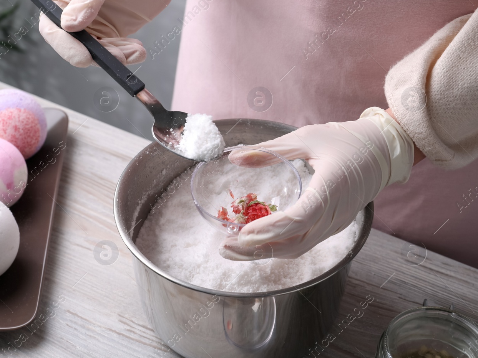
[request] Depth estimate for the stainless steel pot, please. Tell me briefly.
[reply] 571 mm, roughly.
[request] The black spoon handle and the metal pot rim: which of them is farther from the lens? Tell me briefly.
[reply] The black spoon handle is more distant.
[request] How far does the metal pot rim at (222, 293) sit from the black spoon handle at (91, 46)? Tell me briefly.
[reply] About 260 mm, straight-line.
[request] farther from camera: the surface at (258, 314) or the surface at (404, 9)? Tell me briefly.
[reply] It would be the surface at (404, 9).
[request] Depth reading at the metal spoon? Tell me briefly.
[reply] Roughly 651 mm.
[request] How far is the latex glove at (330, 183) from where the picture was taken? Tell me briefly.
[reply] That's 610 mm.
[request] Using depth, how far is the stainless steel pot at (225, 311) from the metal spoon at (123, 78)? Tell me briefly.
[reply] Somewhere around 217 mm.
